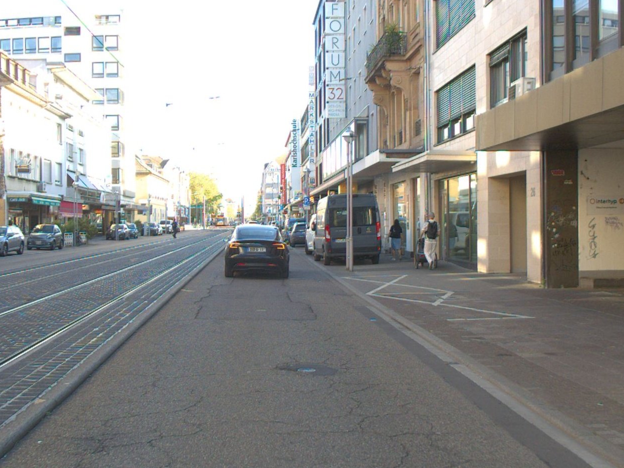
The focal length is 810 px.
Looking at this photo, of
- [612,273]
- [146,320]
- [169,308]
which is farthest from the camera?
[612,273]

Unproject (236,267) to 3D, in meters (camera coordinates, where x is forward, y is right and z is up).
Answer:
(22.17, -2.08, -0.89)

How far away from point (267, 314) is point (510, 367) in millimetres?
5602

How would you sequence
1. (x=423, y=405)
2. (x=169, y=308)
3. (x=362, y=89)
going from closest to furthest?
(x=423, y=405) → (x=169, y=308) → (x=362, y=89)

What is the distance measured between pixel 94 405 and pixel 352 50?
47061 mm

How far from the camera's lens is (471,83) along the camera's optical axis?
2519 centimetres

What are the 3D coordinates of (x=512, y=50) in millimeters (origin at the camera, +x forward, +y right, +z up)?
(21200, 5209, 4541)

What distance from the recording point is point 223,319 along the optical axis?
12568 mm

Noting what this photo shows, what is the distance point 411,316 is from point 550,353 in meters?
3.90

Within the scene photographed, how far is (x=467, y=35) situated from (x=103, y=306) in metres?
15.7

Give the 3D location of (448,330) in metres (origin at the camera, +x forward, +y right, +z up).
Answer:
(11.17, 1.87, -1.26)

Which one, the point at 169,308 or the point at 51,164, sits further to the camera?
the point at 51,164

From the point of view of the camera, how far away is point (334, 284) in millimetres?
20307

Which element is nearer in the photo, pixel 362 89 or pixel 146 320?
pixel 146 320

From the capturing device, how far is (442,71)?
2813cm

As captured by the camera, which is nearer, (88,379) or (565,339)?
(88,379)

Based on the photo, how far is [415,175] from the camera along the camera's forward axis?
32823 millimetres

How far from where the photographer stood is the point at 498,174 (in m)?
23.0

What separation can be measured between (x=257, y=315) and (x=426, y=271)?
35.8 feet

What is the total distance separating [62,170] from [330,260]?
45.3m

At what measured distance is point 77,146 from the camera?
2949 inches

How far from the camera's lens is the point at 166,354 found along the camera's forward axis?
9.24 meters

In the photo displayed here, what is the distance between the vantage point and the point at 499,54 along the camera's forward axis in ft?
72.8
